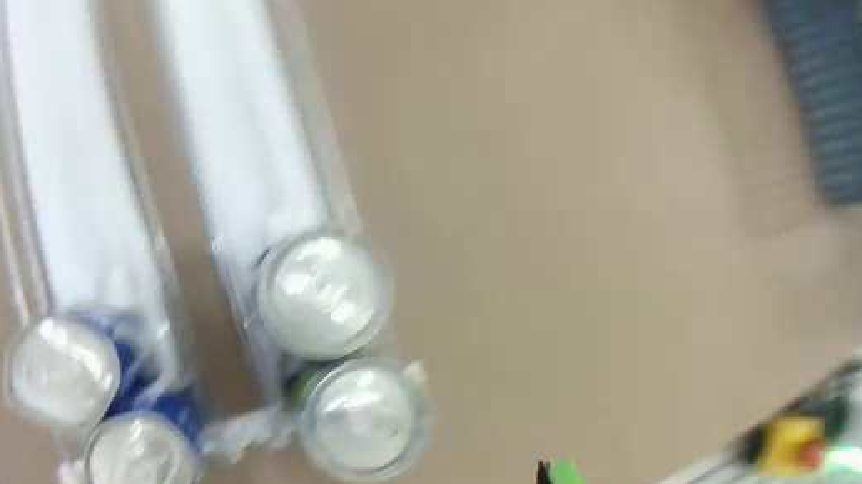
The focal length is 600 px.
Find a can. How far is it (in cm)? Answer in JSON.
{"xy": [323, 286], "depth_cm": 24.5}
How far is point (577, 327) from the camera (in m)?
0.44
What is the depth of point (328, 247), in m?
0.25
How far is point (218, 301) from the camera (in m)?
0.38
